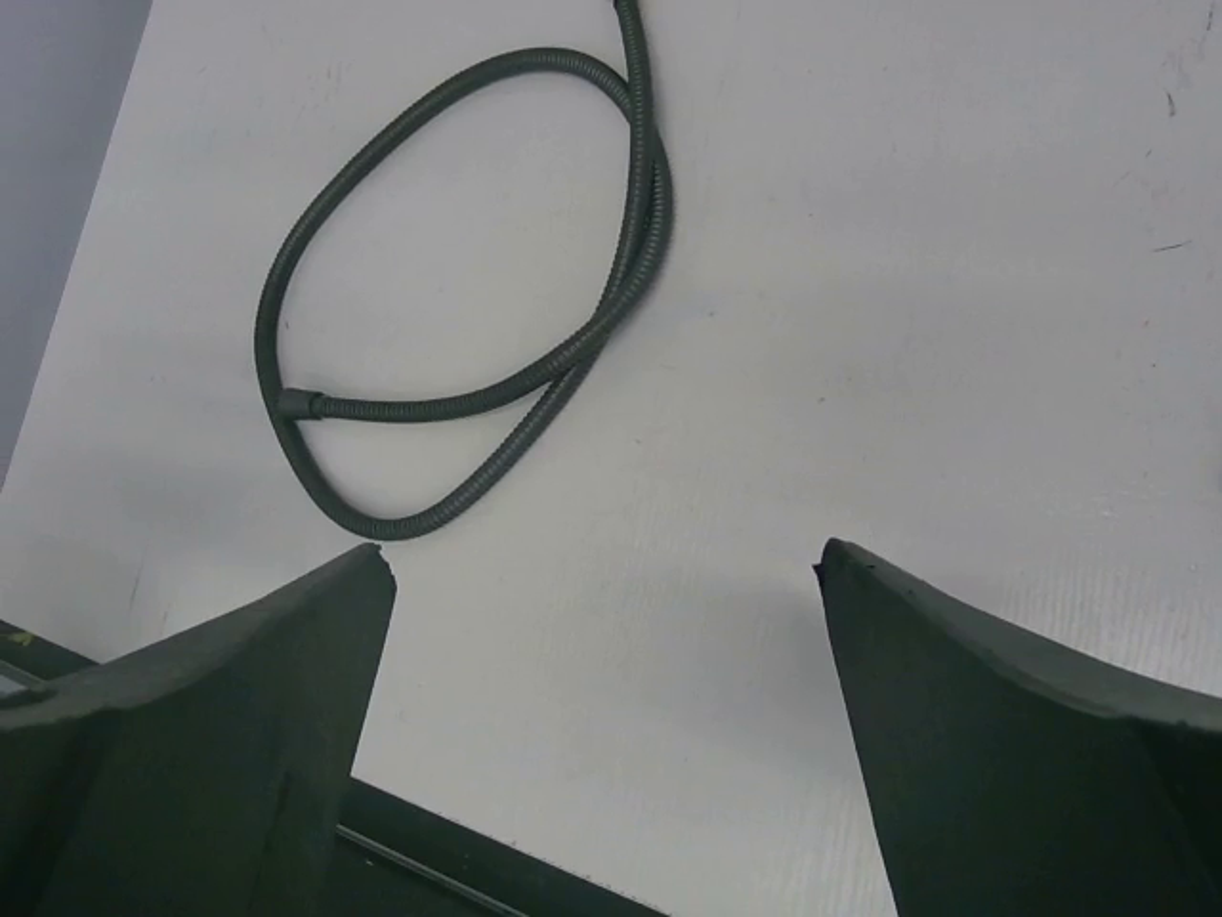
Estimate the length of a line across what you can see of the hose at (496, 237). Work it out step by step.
Physical size ≈ 33.6 cm
Edge pixels: (294, 469), (648, 64)
Size in the image = √((648 - 294)² + (469 - 64)²) = 538 px
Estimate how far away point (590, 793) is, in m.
0.38
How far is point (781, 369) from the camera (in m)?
0.38
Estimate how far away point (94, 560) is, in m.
0.58
